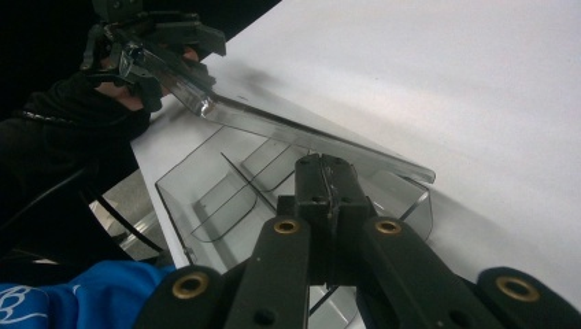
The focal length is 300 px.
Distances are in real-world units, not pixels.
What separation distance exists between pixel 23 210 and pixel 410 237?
1.556 feet

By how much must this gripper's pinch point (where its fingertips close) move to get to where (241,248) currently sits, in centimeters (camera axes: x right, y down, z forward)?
(-4.5, 5.8, 11.4)

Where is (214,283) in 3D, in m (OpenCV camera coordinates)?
(-0.015, 0.023, 0.057)

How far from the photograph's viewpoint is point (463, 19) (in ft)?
0.96

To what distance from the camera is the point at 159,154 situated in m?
0.38

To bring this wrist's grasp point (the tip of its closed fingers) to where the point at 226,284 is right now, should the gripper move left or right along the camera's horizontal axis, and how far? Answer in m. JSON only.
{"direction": "left", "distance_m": 0.022}

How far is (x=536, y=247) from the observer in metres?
0.15

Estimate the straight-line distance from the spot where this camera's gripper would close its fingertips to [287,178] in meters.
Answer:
0.14

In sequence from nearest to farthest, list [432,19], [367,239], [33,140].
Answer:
[367,239] < [432,19] < [33,140]

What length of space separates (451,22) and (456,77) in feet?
0.30

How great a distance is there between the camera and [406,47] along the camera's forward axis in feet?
1.00

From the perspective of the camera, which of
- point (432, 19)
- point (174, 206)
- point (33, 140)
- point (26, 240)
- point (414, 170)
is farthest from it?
point (26, 240)

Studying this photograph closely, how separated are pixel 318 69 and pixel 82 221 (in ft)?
1.35

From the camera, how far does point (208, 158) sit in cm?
27.0

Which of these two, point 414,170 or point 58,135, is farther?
point 58,135

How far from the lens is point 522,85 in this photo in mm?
215

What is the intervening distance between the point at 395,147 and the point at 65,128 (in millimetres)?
398

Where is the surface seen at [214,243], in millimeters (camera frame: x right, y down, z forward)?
(-61, 64, 239)

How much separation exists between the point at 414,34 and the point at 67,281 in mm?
493

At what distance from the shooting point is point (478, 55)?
0.834 feet

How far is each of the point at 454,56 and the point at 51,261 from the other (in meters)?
0.59

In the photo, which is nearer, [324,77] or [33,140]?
[324,77]

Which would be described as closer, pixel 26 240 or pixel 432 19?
pixel 432 19

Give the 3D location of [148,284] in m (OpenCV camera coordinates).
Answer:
(-0.134, 0.114, 0.280)

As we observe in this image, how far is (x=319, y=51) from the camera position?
0.38 m

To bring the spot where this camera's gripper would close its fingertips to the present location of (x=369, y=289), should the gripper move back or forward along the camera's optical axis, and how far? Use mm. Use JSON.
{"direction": "back", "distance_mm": 41}

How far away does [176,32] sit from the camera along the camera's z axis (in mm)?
322
